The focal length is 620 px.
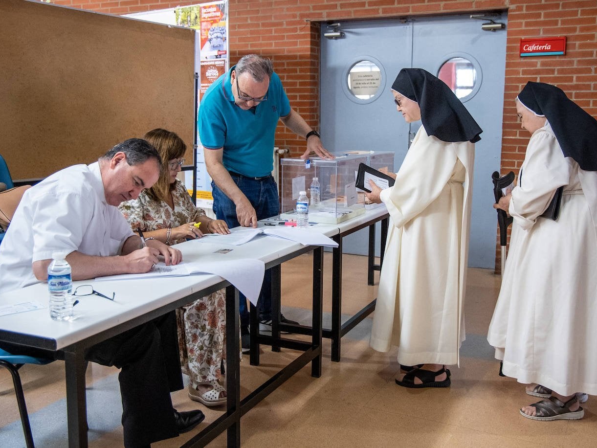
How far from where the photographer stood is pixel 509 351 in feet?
9.94

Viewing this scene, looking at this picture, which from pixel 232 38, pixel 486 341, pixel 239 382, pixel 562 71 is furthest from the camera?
pixel 232 38

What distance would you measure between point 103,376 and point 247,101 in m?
1.76

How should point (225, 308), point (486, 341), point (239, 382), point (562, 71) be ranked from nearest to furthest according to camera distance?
point (239, 382), point (225, 308), point (486, 341), point (562, 71)

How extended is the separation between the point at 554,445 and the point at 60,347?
2.16m

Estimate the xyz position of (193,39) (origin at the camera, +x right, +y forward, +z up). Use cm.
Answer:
(-100, 588, 176)

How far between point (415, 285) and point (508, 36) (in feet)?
10.4

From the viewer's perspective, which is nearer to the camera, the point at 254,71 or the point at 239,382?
the point at 239,382

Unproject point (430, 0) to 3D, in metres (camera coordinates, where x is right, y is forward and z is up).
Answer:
(1.21, 5.60, 2.04)

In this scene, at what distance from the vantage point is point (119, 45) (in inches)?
205

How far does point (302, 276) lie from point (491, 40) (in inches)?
108

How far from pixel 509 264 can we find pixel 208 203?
3982 mm

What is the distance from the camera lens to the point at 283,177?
3.84 metres

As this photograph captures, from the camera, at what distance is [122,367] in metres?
2.28

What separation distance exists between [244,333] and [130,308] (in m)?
1.98

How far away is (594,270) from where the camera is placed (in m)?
2.82

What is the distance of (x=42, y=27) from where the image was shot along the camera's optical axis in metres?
4.57

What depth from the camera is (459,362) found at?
145 inches

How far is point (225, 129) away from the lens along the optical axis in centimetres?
370

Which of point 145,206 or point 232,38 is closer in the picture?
point 145,206

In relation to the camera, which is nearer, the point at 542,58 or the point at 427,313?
the point at 427,313

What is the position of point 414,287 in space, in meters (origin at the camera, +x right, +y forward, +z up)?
(0.60, 3.19, -0.33)

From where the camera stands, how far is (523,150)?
215 inches
